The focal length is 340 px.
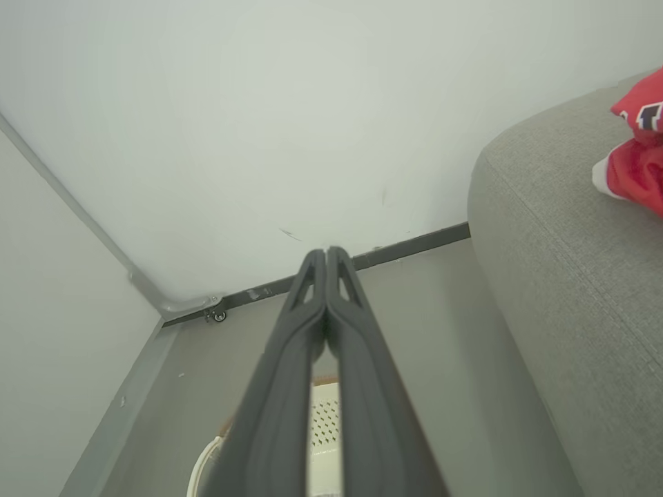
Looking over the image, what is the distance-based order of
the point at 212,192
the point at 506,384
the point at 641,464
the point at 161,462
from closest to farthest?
the point at 641,464
the point at 506,384
the point at 161,462
the point at 212,192

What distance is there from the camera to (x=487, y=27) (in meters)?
0.671

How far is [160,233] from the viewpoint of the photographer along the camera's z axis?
3.274 feet

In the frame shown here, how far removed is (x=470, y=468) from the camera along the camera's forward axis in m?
0.521

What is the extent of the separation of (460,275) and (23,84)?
1.141 meters

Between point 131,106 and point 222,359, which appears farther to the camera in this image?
point 222,359

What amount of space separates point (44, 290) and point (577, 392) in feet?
3.385

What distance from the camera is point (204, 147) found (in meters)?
0.839

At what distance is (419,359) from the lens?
2.329ft

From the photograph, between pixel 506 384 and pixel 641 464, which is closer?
pixel 641 464

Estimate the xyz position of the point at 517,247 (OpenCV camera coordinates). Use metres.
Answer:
(0.213, -0.001, 0.411)

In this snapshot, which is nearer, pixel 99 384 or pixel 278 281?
pixel 99 384

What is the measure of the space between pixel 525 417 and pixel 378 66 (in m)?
0.694

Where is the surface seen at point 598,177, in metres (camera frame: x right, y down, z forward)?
(0.241, -0.064, 0.328)

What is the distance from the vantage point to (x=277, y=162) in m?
0.852

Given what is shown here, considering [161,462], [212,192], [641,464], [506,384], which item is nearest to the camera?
[641,464]

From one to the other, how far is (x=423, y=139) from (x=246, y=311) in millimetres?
722

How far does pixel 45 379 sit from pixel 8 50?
75.0cm

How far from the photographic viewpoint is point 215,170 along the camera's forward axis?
87.3 centimetres

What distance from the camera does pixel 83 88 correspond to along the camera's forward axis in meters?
0.773

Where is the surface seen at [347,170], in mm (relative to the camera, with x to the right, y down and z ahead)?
(35, -191, 853)

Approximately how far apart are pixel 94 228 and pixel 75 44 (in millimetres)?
488

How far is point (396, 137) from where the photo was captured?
0.802 m
